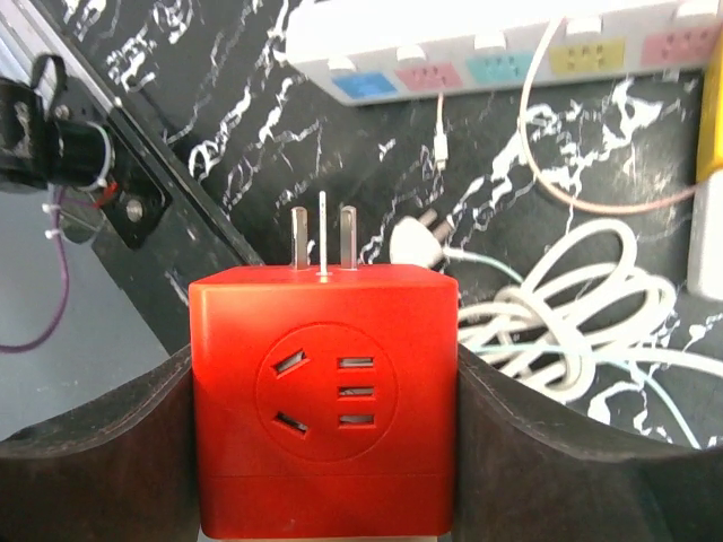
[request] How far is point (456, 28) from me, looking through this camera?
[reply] I'd estimate 24.0 centimeters.
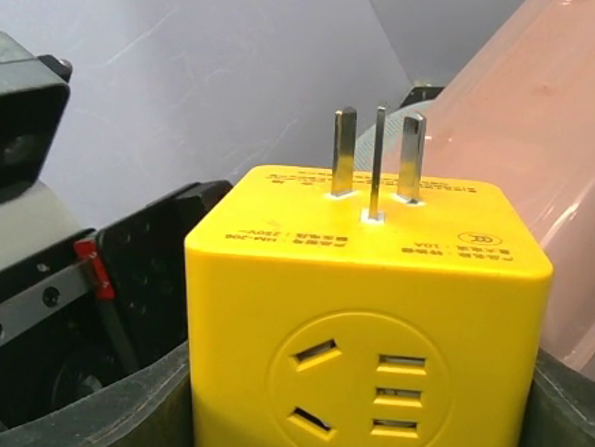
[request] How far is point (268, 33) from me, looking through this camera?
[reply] I'd estimate 77.3 centimeters.
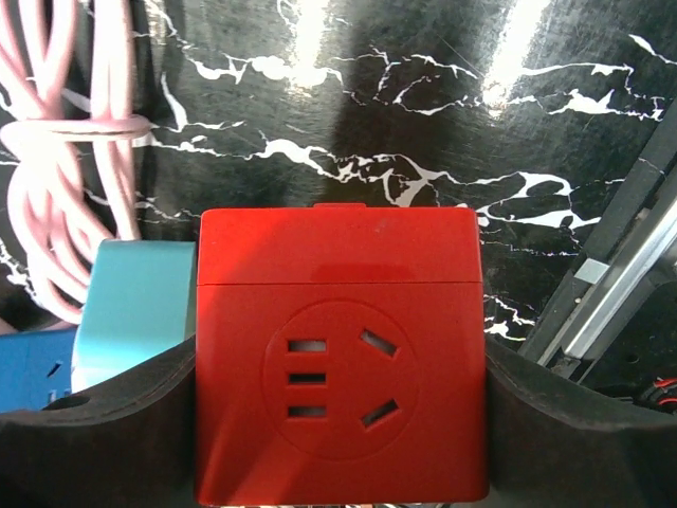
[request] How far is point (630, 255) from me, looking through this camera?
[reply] I'd estimate 20.8 centimeters.
